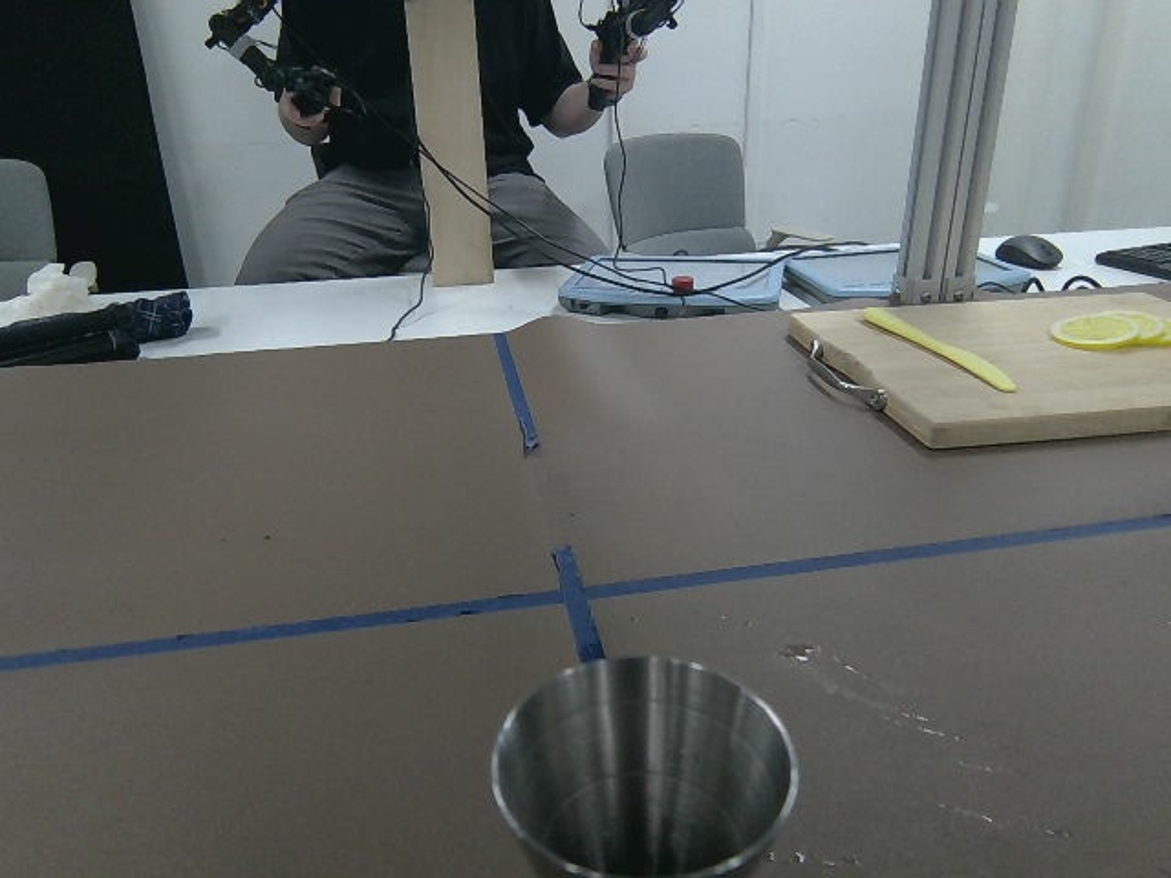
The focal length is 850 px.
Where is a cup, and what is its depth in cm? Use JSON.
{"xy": [641, 767], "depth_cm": 16.2}
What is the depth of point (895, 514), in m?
0.437
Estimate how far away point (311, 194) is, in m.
1.508
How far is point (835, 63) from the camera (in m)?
2.596
